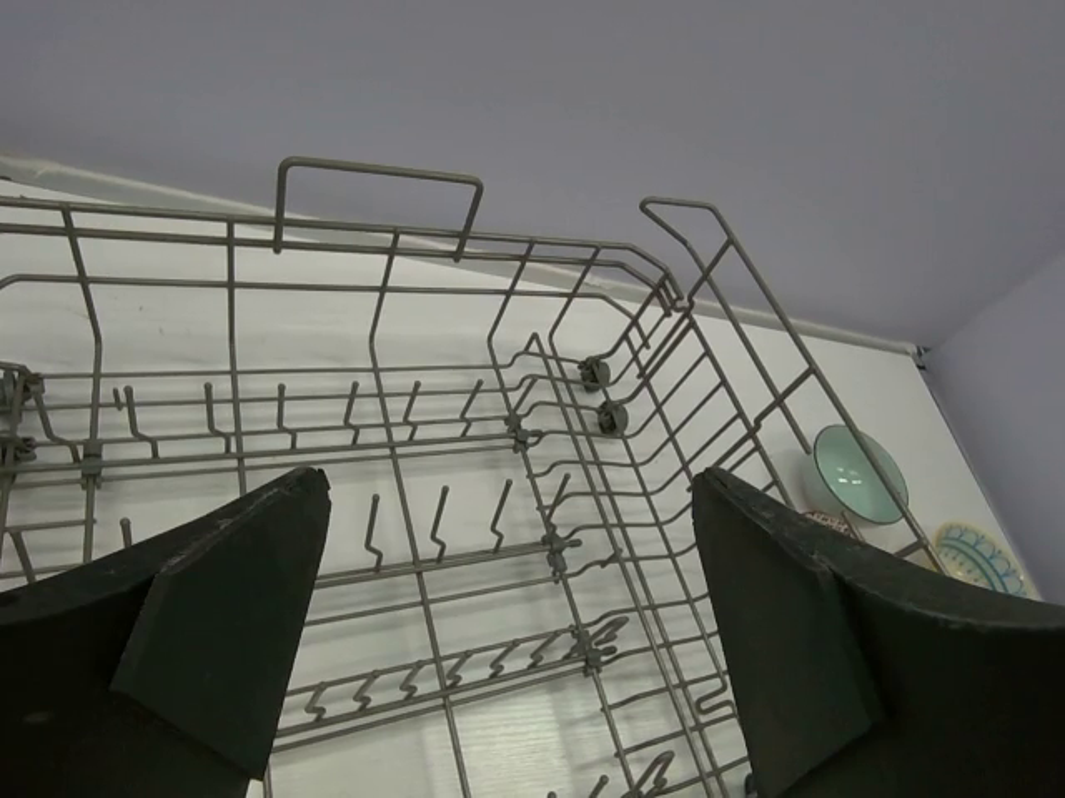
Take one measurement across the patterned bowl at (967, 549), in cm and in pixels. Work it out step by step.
Actual size ≈ 9.5 cm
Opposite edges: (936, 538), (1023, 582)
Size in pixels = √((1023 − 936)² + (582 − 538)²) = 97 px
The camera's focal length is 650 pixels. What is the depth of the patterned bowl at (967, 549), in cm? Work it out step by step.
Distance from the camera = focal length × actual size ÷ size in pixels = 650 × 9.5 ÷ 97 = 63.7 cm
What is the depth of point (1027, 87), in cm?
60.8
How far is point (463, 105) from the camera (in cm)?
56.6
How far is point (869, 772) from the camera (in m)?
0.08
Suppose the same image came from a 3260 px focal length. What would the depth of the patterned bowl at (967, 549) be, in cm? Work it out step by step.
Distance from the camera = focal length × actual size ÷ size in pixels = 3260 × 9.5 ÷ 97 = 319.3 cm
